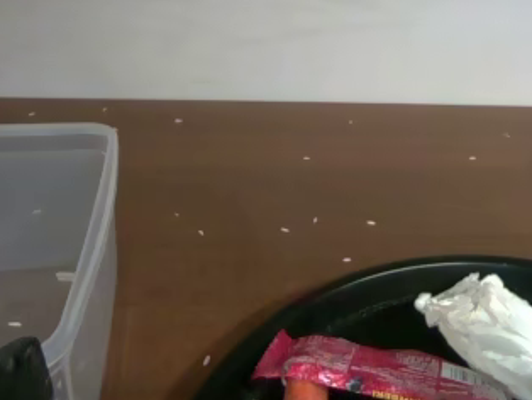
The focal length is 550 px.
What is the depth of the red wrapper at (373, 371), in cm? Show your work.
Physical size ~ 12.2 cm
Endpoints: (265, 352), (510, 395)
Size in the image = sqrt((510 - 265)**2 + (395 - 352)**2) = 249 px
Distance = focal length * physical size / size in the image = 550 * 12.2 / 249 = 26.9 cm
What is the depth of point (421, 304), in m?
0.34
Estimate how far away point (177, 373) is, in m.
0.30
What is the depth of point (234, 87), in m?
0.62
